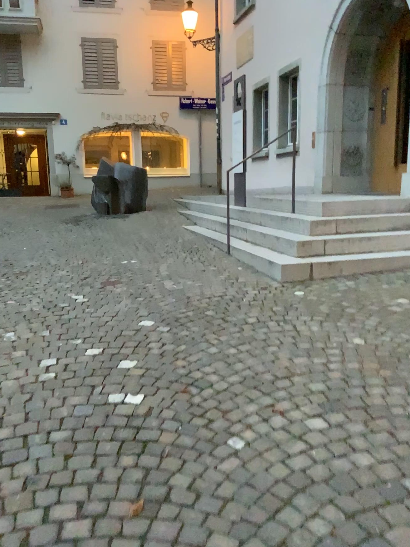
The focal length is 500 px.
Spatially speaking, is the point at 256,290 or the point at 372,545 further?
the point at 256,290

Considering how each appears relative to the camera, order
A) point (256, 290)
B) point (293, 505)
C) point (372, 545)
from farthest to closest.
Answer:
point (256, 290)
point (293, 505)
point (372, 545)

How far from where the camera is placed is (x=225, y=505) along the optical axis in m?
1.85

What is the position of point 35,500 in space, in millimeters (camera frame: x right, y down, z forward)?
(-641, 861, 1882)

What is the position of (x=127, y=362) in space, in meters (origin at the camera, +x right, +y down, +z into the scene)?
(-0.48, 0.56, 3.09)

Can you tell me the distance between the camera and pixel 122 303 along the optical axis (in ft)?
13.9

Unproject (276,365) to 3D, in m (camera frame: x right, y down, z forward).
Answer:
(0.44, 0.55, 3.00)

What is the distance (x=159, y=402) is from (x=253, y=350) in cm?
85

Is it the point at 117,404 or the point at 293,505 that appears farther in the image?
the point at 117,404

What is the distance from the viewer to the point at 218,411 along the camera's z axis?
2.50 m

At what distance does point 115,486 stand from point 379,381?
1558 millimetres

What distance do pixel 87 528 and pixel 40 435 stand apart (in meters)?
0.67

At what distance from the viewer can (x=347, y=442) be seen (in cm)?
221

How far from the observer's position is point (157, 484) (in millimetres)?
1975

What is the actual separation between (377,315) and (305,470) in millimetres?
2027

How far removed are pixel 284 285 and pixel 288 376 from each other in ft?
6.17

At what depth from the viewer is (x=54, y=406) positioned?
2.55 meters

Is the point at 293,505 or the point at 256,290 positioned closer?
the point at 293,505

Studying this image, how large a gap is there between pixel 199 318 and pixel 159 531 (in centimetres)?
220

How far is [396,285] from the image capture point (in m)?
4.53

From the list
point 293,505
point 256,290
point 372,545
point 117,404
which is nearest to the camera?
point 372,545

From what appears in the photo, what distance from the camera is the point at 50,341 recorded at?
135 inches

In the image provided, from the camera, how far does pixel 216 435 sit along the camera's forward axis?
2302 mm
